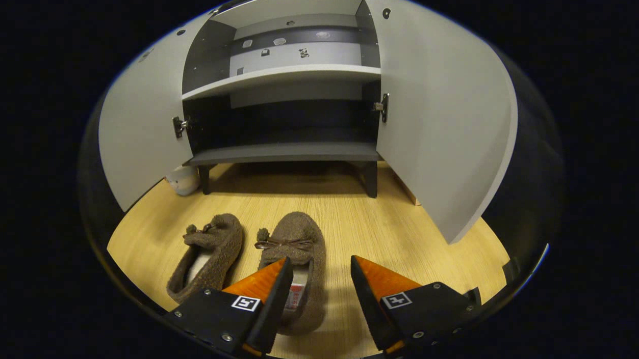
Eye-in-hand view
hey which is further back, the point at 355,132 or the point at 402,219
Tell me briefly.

My answer is the point at 355,132.

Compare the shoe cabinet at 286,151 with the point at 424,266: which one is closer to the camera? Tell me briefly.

It's the point at 424,266.

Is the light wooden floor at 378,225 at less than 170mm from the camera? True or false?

False.

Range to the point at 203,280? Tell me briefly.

126mm.

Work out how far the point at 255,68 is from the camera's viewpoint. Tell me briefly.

Roughly 453mm.

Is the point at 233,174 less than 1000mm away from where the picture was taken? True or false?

True.

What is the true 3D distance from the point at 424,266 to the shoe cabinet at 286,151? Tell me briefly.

396mm

